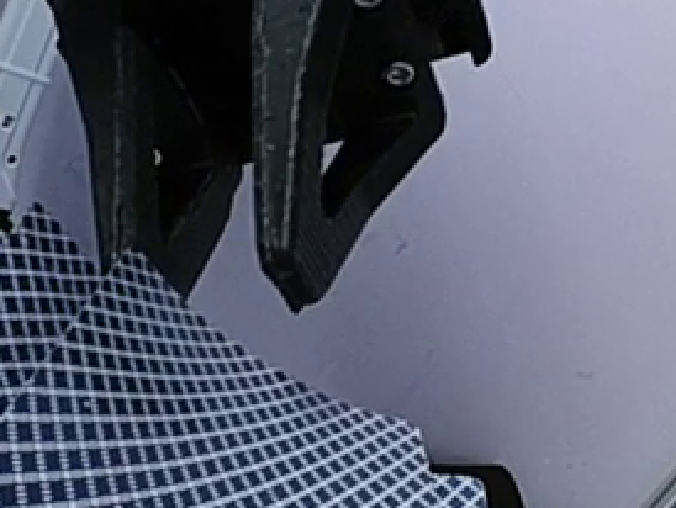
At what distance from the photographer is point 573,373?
33.60 inches

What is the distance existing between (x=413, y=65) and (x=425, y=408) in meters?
0.718

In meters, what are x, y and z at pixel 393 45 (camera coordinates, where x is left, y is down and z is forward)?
(-0.012, -0.045, 0.178)

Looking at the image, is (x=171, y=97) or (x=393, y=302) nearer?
(x=171, y=97)

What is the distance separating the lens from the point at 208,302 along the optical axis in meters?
0.813

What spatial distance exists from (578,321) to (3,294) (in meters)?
0.787

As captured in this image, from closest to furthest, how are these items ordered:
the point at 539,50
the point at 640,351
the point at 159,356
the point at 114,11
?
the point at 159,356, the point at 114,11, the point at 539,50, the point at 640,351

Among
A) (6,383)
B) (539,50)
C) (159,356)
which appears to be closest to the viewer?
(6,383)

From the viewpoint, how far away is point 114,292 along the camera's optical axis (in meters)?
0.119

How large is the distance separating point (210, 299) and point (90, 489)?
28.71 inches

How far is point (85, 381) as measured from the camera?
0.104 meters

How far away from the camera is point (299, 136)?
0.454 ft

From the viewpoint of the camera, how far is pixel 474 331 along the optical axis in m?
0.833

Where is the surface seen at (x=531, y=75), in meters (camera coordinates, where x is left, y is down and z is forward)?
(-0.177, -0.159, 0.737)

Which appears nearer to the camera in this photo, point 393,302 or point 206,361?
point 206,361

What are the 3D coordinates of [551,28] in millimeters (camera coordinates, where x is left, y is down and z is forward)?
(-194, -199, 720)

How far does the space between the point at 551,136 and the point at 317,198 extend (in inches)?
25.68

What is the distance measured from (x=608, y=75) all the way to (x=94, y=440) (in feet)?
2.368

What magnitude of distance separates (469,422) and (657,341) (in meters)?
0.214

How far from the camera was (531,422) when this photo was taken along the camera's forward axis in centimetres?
87.6

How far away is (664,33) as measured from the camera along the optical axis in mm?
723

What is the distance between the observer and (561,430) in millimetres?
880

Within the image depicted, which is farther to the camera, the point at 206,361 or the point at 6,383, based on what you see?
the point at 206,361
